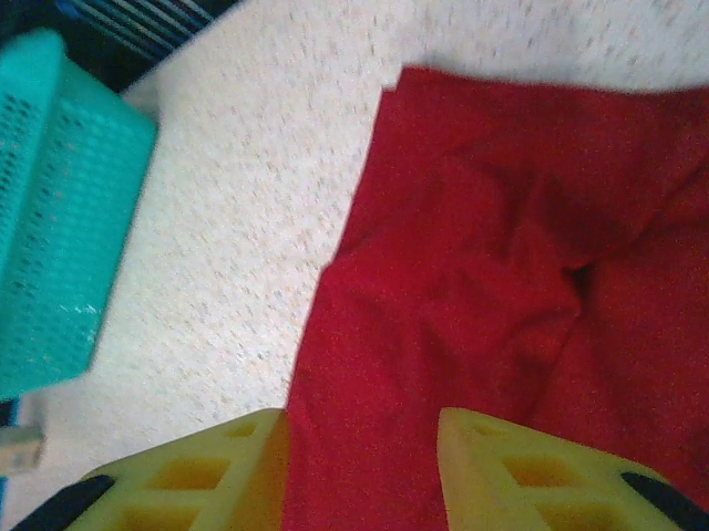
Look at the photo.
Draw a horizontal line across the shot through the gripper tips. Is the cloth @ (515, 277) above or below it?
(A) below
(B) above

(B)

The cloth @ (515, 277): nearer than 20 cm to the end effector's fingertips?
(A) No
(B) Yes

(B)

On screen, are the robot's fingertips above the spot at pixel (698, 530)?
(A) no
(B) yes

(B)

